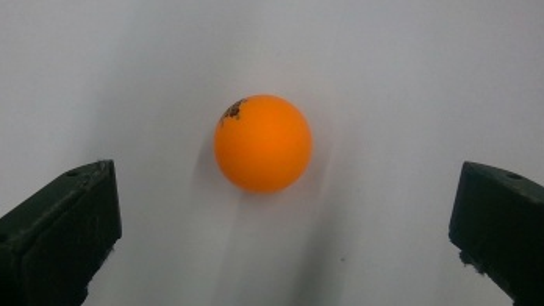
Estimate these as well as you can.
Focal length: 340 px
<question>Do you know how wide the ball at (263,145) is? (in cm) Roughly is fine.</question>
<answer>Roughly 4 centimeters.</answer>
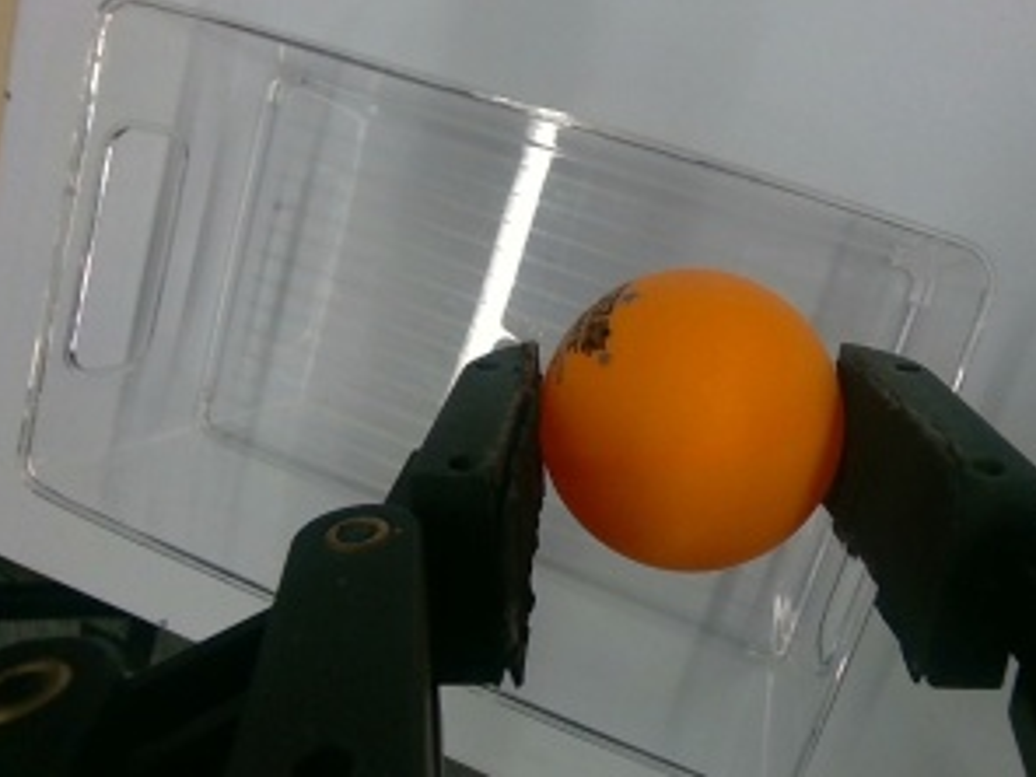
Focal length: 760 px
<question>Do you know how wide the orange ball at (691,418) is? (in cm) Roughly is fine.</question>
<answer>Roughly 3 centimeters.</answer>
